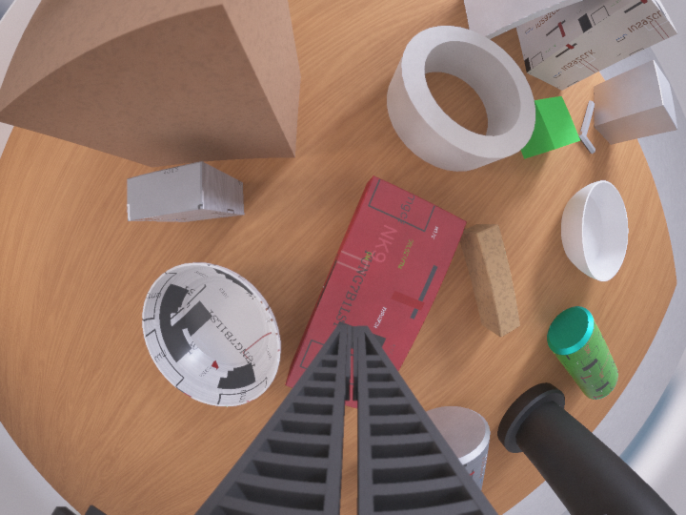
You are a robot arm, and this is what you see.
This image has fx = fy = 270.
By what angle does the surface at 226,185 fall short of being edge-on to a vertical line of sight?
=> 0 degrees
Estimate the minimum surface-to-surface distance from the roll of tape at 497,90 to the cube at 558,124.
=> 0.7 centimeters
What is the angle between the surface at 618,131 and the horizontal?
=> 90 degrees
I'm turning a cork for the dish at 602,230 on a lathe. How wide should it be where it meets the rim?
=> 9.2 centimeters
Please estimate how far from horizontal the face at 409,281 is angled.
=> 0 degrees
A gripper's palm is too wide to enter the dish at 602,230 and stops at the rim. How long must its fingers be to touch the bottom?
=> 3.2 centimeters
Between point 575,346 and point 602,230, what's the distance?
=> 14.0 centimeters
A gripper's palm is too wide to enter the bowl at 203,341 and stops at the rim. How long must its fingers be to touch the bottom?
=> 3.5 centimeters
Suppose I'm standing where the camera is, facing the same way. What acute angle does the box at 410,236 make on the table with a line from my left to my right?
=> 67 degrees
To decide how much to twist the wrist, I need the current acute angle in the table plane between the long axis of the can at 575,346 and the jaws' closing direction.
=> 40 degrees
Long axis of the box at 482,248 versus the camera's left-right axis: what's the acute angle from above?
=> 69 degrees
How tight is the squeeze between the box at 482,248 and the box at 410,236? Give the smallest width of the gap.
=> 1.0 centimeters
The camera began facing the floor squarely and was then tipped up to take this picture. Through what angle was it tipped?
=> 7 degrees
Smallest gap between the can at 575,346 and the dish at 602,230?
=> 2.9 centimeters
